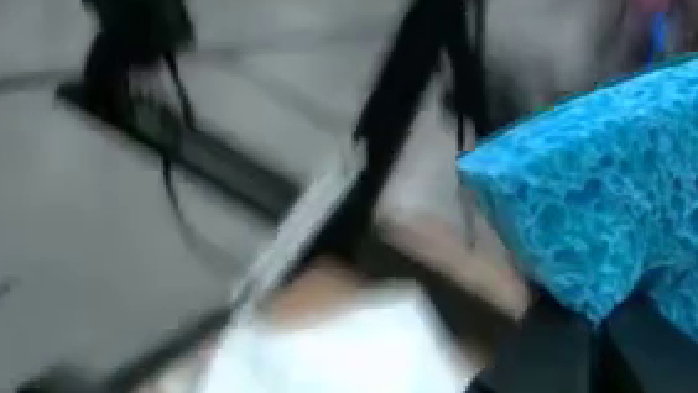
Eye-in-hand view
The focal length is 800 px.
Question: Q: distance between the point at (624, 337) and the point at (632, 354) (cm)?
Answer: 0.5 centimetres

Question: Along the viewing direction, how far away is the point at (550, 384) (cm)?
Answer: 7.4 centimetres

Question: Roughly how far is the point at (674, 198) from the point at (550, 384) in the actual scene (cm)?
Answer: 3.8 centimetres

